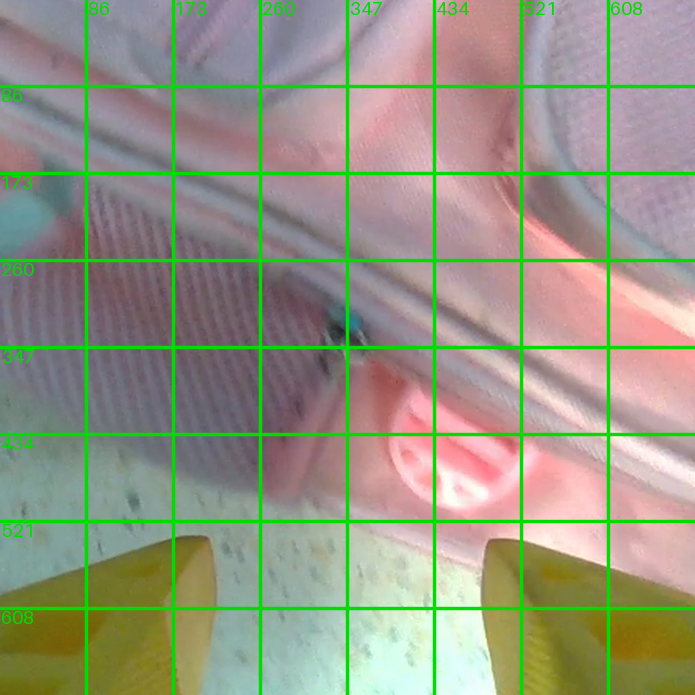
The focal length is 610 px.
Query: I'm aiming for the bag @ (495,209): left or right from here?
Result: Right
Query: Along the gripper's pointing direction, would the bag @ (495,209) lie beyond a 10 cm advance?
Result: No
